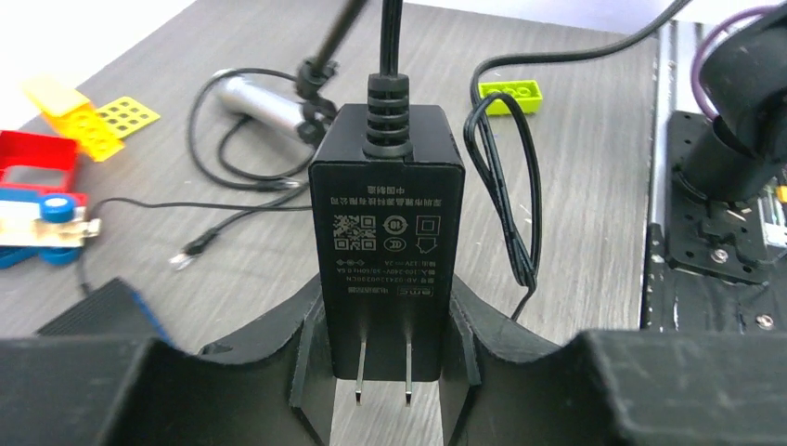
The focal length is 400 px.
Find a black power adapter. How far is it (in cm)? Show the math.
Location: (386, 200)
Endpoints: (316, 235), (457, 235)
Size in the image = 457 - 316 = 141 px
True size: about 3.3 cm
Distance from the camera = focal length * true size / size in the image = 400 * 3.3 / 141 = 9.4 cm
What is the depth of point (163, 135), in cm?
46.2
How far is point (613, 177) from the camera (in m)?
0.388
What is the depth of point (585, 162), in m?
0.401
